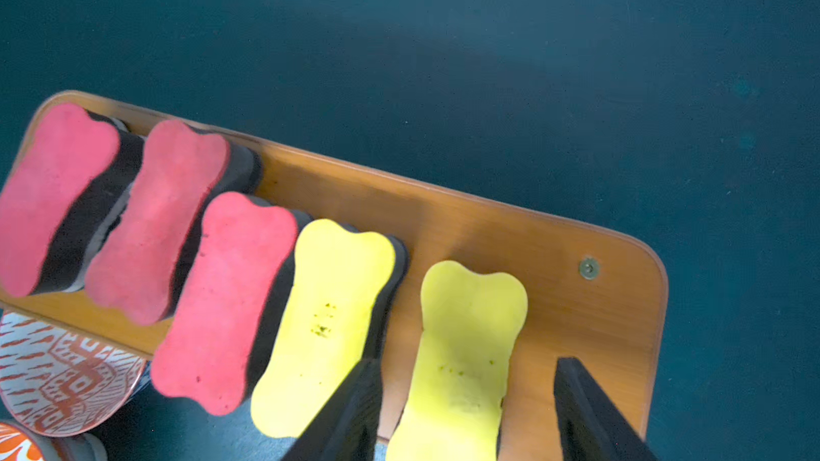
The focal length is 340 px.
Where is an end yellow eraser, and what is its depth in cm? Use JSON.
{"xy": [462, 329], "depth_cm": 11.6}
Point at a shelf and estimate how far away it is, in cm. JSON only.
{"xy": [568, 251], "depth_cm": 14.0}
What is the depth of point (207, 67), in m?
0.334
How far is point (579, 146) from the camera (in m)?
0.294
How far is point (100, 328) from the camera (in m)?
0.148
